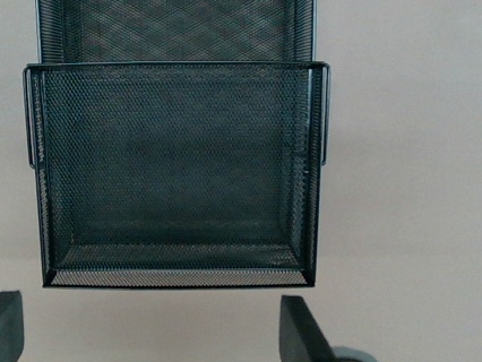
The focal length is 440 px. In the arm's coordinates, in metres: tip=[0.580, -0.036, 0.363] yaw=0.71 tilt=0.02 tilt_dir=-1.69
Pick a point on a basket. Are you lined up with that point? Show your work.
Basket: at (177, 92)
Where the gripper would land: (175, 155)
Offset right in the image ~ 0.002 m
Offset up in the image ~ 0.076 m
Image right, in the arm's axes = (cos(yaw), sin(yaw)) = (cos(0.71), sin(0.71)) = (0.758, 0.652)
Image up, in the arm's axes = (-sin(yaw), cos(yaw)) = (-0.652, 0.758)
Move = offset right * image right + offset up * image up = 0.002 * (0.758, 0.652) + 0.076 * (-0.652, 0.758) = (-0.048, 0.059) m
Goal = tip + move = (0.580, -0.036) + (-0.048, 0.059) = (0.532, 0.023) m
Length of the move = sqrt((-0.048)**2 + 0.059**2) = 0.076 m
Lined up (within 0.02 m)? 0.076 >= 0.02, so no
